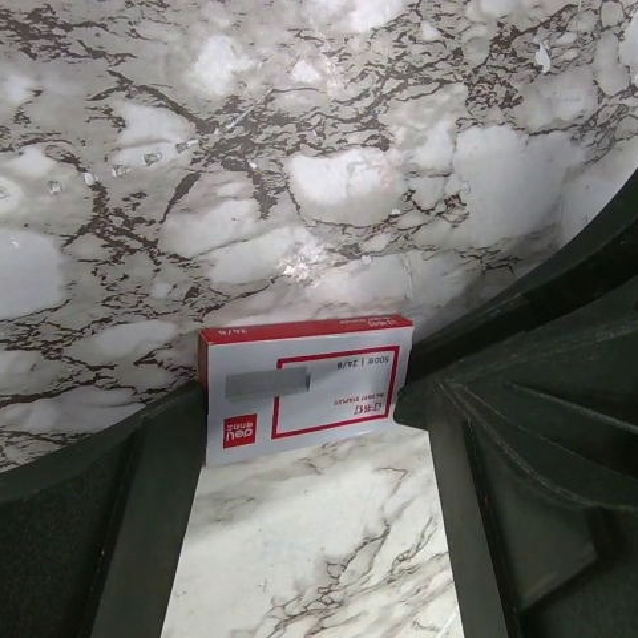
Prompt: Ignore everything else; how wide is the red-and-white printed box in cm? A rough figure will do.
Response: Maybe 4 centimeters.

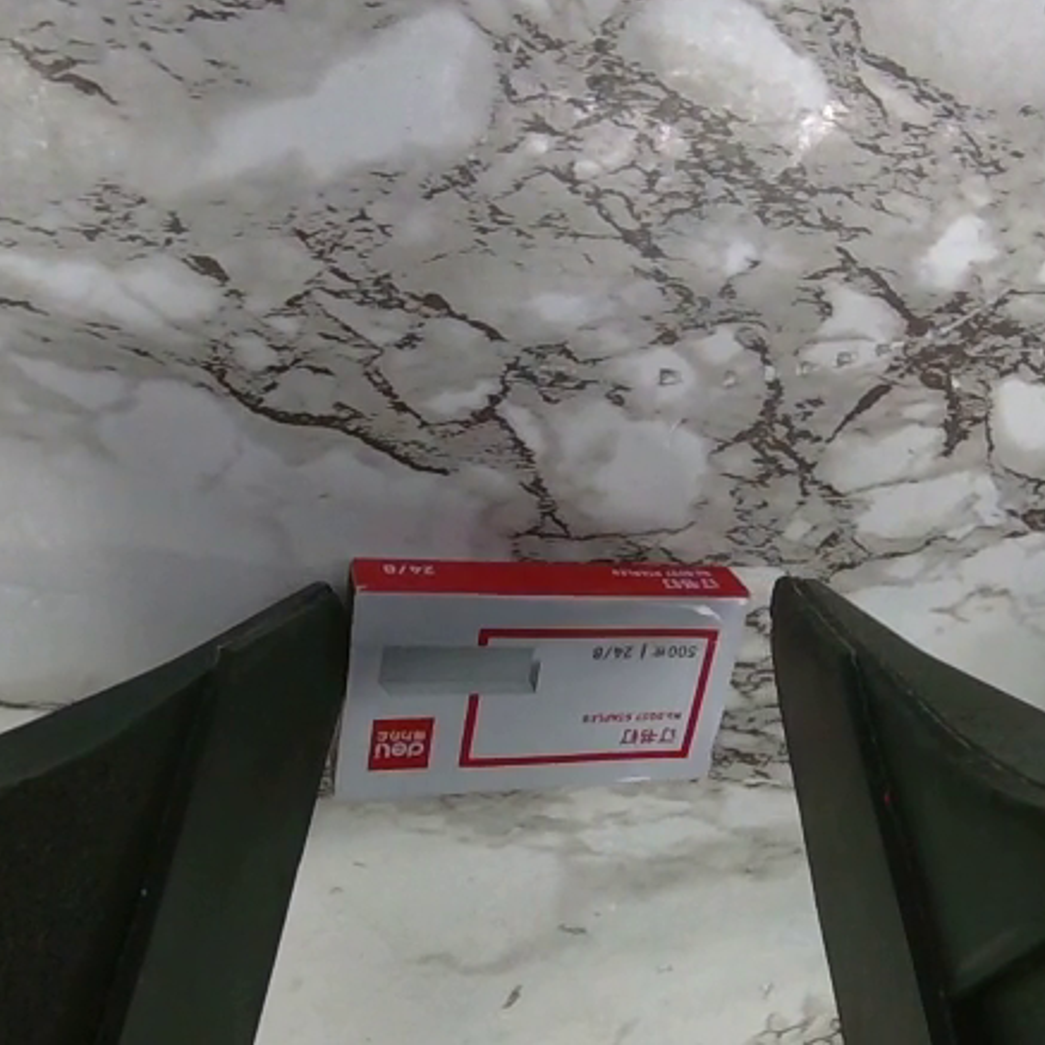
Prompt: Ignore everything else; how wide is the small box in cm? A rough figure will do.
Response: Maybe 4 centimeters.

